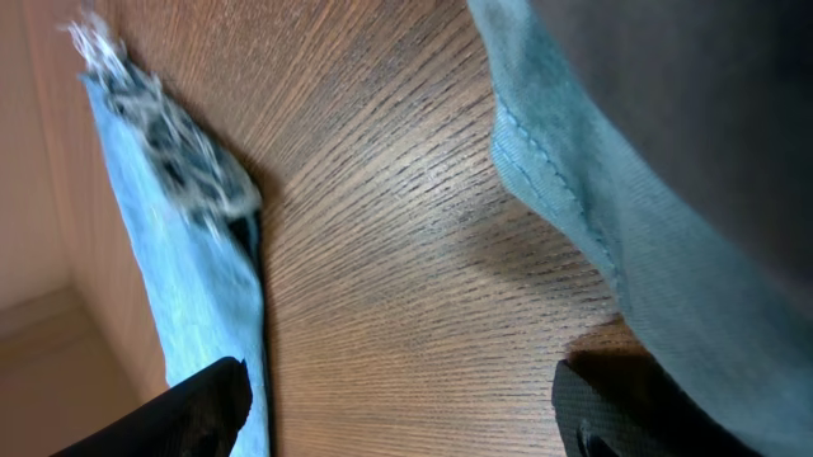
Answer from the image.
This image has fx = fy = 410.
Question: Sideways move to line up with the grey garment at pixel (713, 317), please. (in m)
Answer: 0.050 to the right

